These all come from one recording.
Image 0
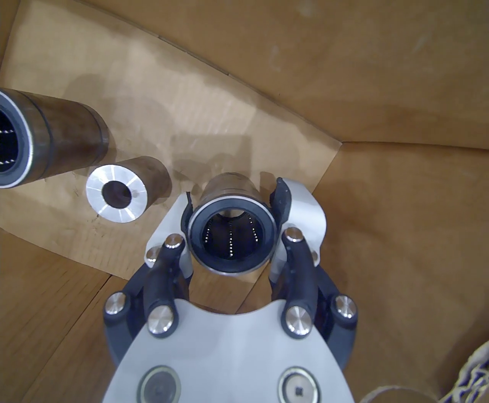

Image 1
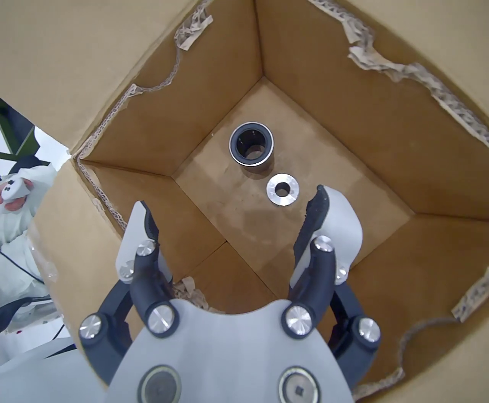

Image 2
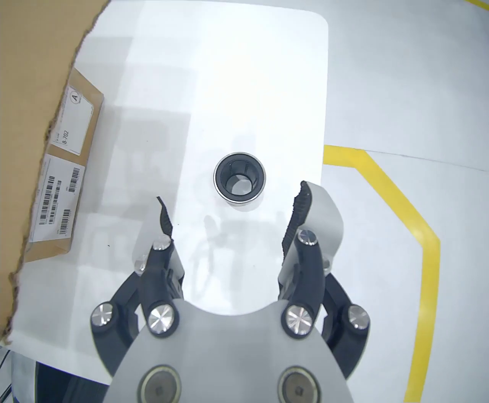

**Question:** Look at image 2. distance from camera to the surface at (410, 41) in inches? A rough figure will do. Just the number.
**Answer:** 37

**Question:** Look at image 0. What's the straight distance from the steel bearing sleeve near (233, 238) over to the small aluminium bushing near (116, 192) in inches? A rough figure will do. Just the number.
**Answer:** 3

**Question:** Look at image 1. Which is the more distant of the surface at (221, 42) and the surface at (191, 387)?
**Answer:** surface at (221, 42)

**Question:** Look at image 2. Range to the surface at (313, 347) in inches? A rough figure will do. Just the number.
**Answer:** 2

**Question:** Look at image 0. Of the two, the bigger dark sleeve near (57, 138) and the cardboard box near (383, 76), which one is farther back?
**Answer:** bigger dark sleeve

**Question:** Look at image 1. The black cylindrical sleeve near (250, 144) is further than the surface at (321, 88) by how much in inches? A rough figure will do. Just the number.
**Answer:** 3

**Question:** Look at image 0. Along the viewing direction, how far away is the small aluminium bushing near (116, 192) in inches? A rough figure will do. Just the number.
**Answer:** 5

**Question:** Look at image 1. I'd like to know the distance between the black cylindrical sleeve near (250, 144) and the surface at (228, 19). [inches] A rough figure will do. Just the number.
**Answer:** 6

